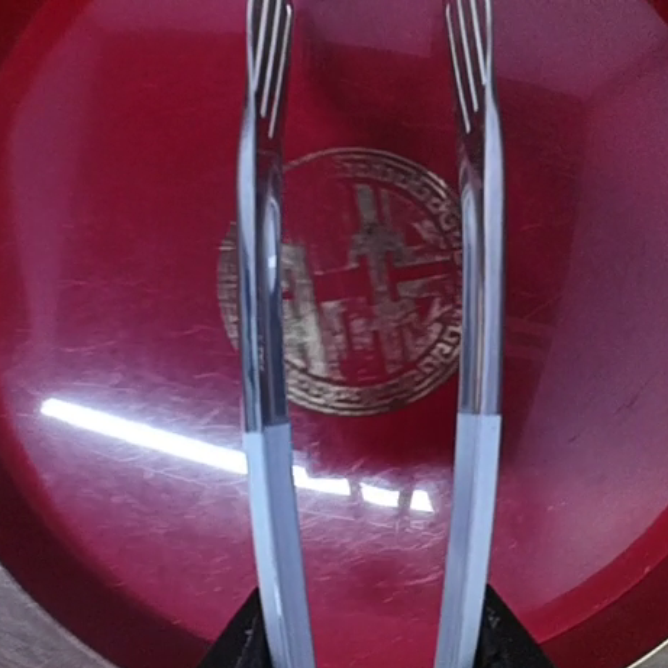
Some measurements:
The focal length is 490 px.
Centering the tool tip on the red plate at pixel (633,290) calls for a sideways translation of 2.9 inches right.
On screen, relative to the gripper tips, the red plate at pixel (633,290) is higher.
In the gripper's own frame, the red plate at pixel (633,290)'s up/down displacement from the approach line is 2.0 inches up.
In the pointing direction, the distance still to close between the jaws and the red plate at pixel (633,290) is 2.2 inches.
